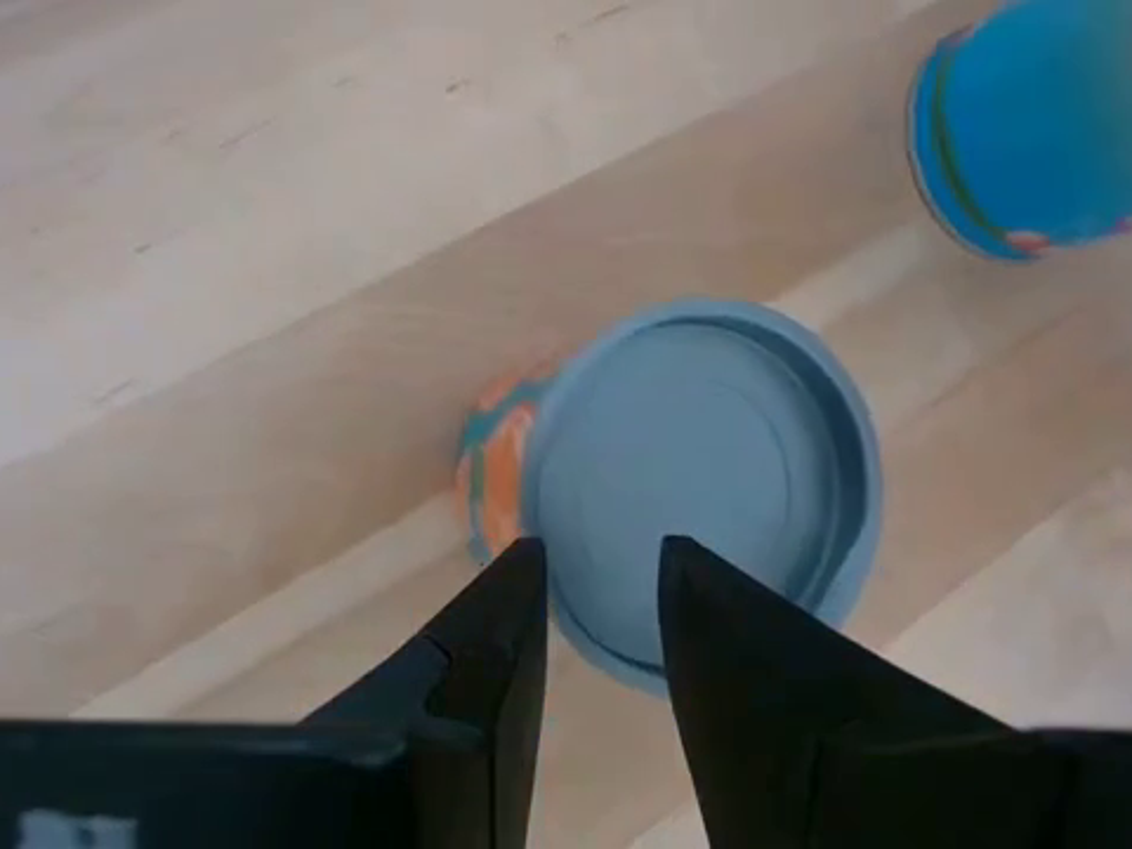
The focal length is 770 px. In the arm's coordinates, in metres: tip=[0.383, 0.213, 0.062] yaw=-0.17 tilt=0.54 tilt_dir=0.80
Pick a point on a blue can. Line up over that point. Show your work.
Blue can: at (1095, 102)
Where the gripper would land: (574, 561)
Gap right in the picture ≈ 0.115 m
Gap up in the picture ≈ 0.092 m
Picture right, in the arm's axes = (cos(yaw), sin(yaw)) = (cos(-0.17), sin(-0.17)) = (0.986, -0.169)
Picture up, in the arm's axes = (-sin(yaw), cos(yaw)) = (0.169, 0.986)
Move = gap right × picture right + gap up × picture up = 0.115 × (0.986, -0.169) + 0.092 × (0.169, 0.986) = (0.129, 0.071) m
New position = tip + move = (0.383, 0.213) + (0.129, 0.071) = (0.512, 0.284) m
Length of the move = √(0.129² + 0.071²) = 0.147 m
Lined up before the move (within 0.02 m)? 0.147 ≥ 0.02, so no
